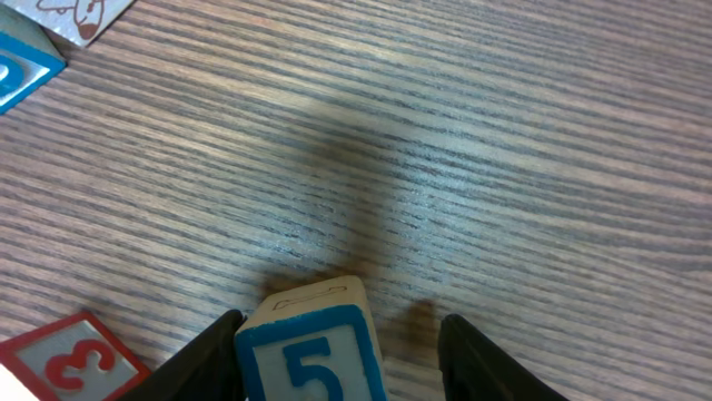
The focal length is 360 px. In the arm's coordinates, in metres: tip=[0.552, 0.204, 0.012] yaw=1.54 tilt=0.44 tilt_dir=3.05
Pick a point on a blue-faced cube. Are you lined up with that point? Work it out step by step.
Blue-faced cube: pixel (305, 341)
Where the gripper would land: (352, 331)
Error right in the image ≈ -0.009 m
Error up in the image ≈ 0.006 m, after correcting for the viewing angle (in raw pixels, the point is below the landing spot)
Image right, in the arm's axes = (cos(yaw), sin(yaw)) = (cos(1.54), sin(1.54)) = (0.031, 1.000)
Image up, in the arm's axes = (-sin(yaw), cos(yaw)) = (-1.000, 0.031)
Move = error right × image right + error up × image up = -0.009 × (0.031, 1.000) + 0.006 × (-1.000, 0.031) = (-0.006, -0.009) m
Goal = tip + move = (0.552, 0.204) + (-0.006, -0.009) = (0.546, 0.195) m
Distance to move = √((-0.006)² + (-0.009)²) = 0.011 m
Lined up (within 0.02 m)? 0.011 < 0.02, so yes
